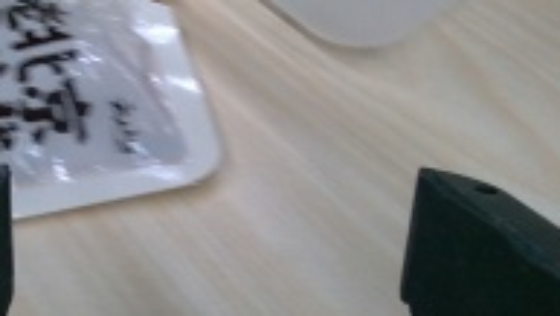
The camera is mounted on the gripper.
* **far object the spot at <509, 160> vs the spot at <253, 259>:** The spot at <509, 160>.
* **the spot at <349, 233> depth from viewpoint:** 0.17 metres.
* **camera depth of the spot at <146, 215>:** 0.17 metres.
